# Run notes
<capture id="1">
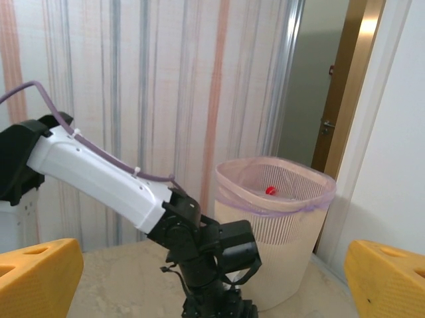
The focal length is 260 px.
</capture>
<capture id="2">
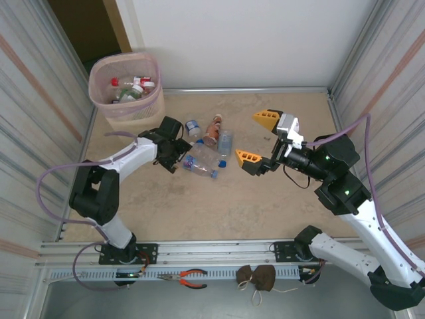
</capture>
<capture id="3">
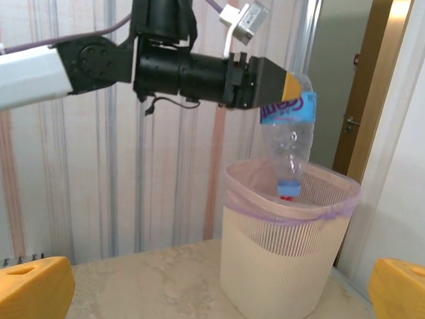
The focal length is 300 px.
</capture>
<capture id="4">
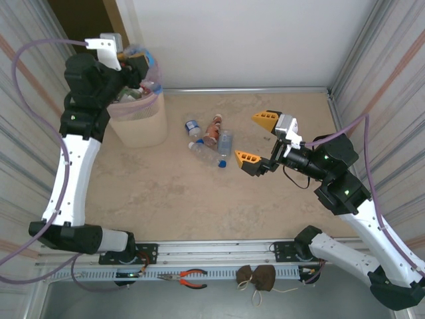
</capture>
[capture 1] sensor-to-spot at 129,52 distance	68.9 cm
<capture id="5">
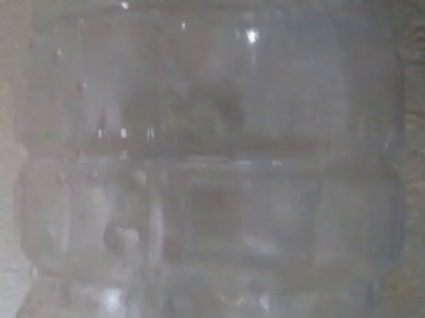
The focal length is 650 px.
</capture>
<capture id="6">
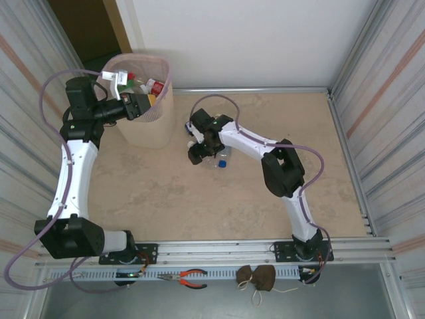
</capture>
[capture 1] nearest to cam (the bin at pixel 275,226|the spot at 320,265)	The bin at pixel 275,226
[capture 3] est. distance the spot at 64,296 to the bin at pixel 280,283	52.2 cm
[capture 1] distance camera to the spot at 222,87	83.7 cm
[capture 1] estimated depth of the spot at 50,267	7.8 cm
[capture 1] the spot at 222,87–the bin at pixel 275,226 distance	49.5 cm
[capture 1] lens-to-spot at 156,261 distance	73.4 cm
